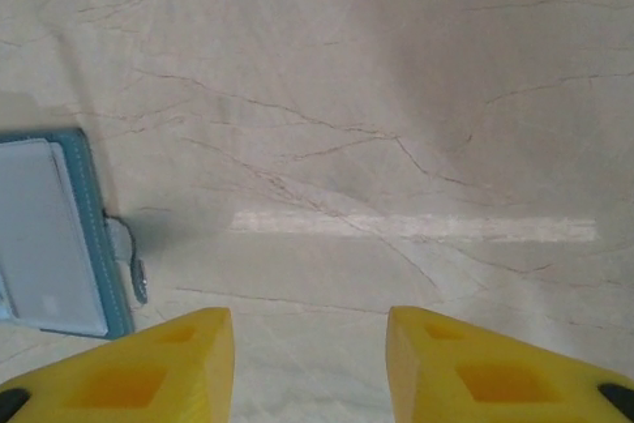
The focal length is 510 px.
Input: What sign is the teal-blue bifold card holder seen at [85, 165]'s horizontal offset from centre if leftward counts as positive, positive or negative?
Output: positive
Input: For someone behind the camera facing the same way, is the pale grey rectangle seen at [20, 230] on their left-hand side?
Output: yes
